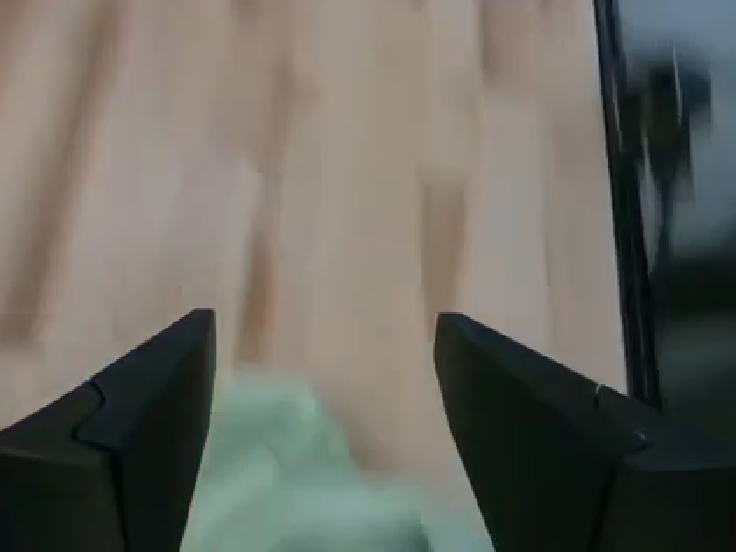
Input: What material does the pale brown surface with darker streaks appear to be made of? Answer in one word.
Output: Wood
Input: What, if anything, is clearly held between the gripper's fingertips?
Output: Nothing
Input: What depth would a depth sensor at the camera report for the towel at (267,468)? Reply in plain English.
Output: The distance between the lens and the towel at (267,468) is 0.271 m.
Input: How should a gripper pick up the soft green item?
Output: Pinch a raised fold
